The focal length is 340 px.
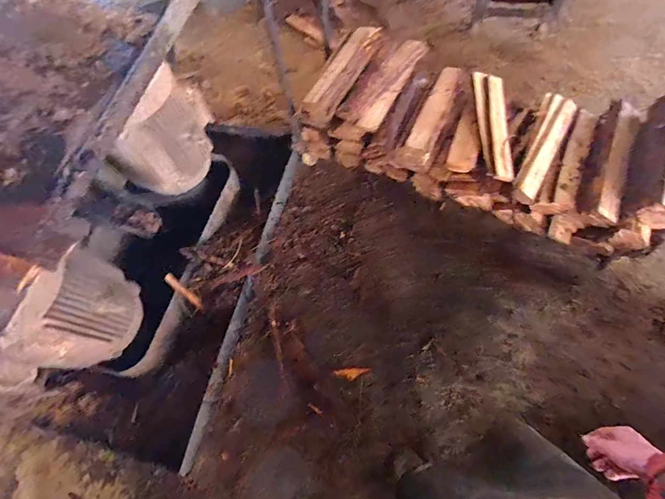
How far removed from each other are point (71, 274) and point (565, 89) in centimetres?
232.2

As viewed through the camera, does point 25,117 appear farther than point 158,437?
No

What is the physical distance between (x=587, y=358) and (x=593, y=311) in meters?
0.189

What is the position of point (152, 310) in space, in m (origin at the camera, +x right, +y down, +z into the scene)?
(-0.668, 0.229, 1.291)

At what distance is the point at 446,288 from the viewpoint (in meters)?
1.426

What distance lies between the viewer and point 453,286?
1.426 meters

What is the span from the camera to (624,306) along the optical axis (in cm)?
127.1

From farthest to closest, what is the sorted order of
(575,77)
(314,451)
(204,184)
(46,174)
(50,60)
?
(575,77)
(204,184)
(314,451)
(50,60)
(46,174)

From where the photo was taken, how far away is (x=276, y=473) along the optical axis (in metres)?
1.209

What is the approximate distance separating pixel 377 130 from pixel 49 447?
1.677 meters

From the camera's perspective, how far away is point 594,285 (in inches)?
52.08

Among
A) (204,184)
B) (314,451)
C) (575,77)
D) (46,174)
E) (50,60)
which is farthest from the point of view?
(575,77)

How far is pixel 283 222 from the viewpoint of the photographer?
1559 mm

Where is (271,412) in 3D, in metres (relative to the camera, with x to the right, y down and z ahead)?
(-0.232, 0.628, 1.300)

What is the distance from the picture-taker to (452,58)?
7.456 feet

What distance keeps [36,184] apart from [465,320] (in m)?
1.385

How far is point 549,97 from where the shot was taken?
1.255m

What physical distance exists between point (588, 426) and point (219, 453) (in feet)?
4.238

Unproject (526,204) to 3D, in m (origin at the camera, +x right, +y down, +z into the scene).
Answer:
(0.701, -0.160, 1.220)

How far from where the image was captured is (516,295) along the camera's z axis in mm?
1391

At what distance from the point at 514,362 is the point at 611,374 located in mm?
319

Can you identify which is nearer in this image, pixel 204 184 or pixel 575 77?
pixel 204 184

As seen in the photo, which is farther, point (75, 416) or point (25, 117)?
point (75, 416)
